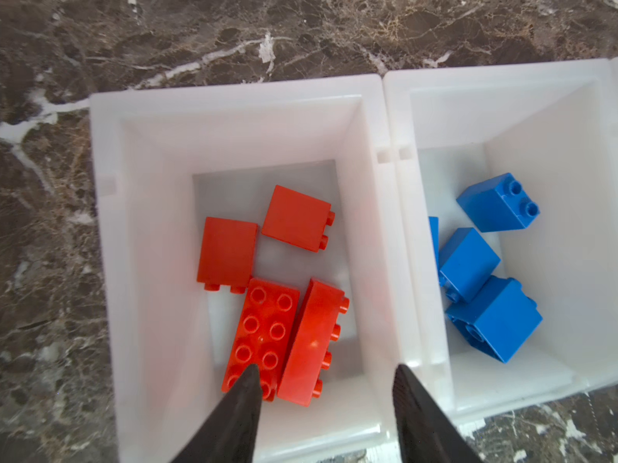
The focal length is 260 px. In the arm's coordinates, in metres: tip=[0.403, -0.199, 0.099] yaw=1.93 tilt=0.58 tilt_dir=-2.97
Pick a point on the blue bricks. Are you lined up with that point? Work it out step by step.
Blue bricks: pixel (494, 316)
Spot straight below the gripper: (311, 335)
Offset right in the picture ≈ 0.114 m
Offset up in the picture ≈ 0.007 m
Picture right, in the arm's axes = (cos(yaw), sin(yaw)) = (cos(1.93), sin(1.93)) = (-0.352, 0.936)
Picture up, in the arm's axes = (-sin(yaw), cos(yaw)) = (-0.936, -0.352)
Move = offset right × picture right + offset up × picture up = 0.114 × (-0.352, 0.936) + 0.007 × (-0.936, -0.352) = (-0.047, 0.104) m
Target = tip + move = (0.403, -0.199) + (-0.047, 0.104) = (0.356, -0.095) m
Distance to move = √((-0.047)² + 0.104²) = 0.114 m
Lined up (within 0.02 m)? 0.114 ≥ 0.02, so no
